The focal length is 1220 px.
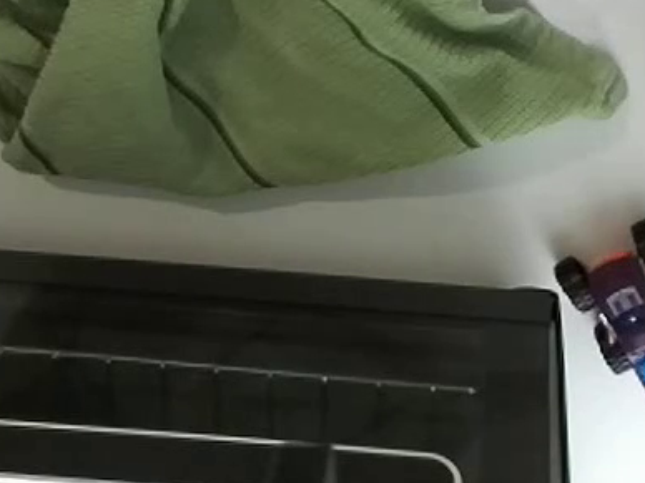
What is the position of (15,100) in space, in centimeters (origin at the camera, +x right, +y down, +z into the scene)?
(-13.7, -6.3, 57.7)

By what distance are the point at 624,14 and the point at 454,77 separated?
80mm

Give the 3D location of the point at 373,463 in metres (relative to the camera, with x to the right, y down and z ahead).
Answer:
(0.018, 0.077, 0.417)

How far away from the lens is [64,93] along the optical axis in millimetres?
539

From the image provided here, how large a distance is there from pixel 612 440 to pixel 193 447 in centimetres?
28.5

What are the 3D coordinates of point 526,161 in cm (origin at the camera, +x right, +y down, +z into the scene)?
(9.6, -3.7, 57.1)

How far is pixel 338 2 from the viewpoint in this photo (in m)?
0.523

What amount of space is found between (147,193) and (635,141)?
0.769 feet

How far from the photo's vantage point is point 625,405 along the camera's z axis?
61.7 centimetres

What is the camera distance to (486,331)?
0.549m

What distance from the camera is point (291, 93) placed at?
551mm

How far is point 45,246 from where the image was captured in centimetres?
62.4

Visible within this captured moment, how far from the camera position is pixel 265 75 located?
55.1cm

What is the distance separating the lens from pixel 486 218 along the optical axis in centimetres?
58.6

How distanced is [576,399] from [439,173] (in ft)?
0.465

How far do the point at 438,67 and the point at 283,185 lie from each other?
9.4cm

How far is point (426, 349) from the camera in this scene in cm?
54.3
